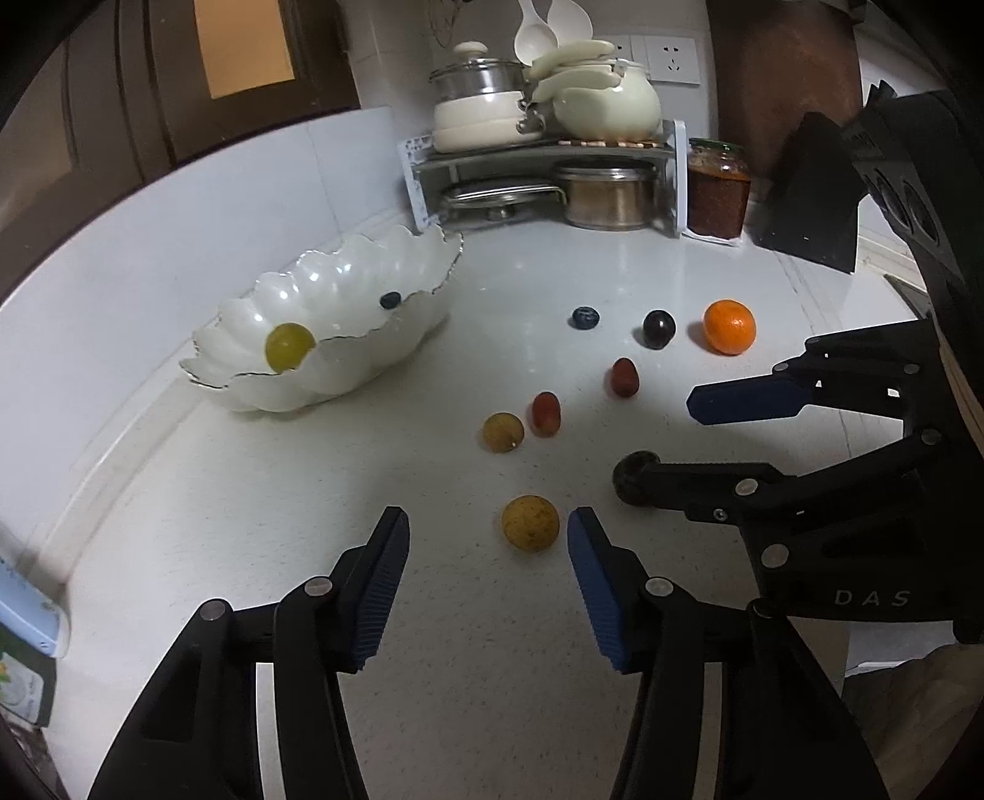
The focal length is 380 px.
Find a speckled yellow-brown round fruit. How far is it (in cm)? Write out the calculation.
Location: (531, 523)
Edge pixels: (530, 495), (530, 551)
Size in pixels = 551 - 495 = 56 px
True size ≈ 2.6 cm
Distance = focal length · true size / size in pixels = 380 · 2.6 / 56 = 17.6 cm
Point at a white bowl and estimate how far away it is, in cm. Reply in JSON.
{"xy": [329, 293], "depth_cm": 40.8}
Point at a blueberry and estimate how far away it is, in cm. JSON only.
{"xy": [657, 328], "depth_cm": 25.7}
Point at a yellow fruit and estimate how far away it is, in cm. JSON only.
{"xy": [288, 343], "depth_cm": 28.6}
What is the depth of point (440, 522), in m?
0.20
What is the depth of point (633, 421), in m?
0.22
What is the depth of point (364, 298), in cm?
39.7
